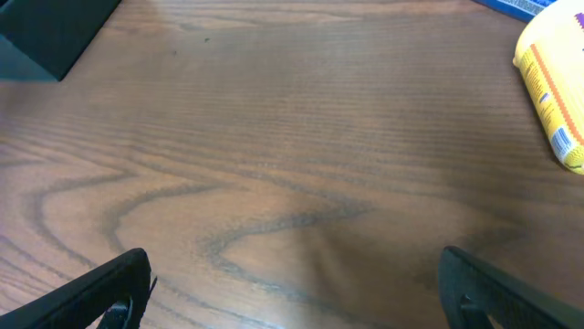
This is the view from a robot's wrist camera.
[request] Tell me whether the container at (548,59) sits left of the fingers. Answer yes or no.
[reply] no
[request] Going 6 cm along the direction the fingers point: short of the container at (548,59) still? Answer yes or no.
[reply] yes
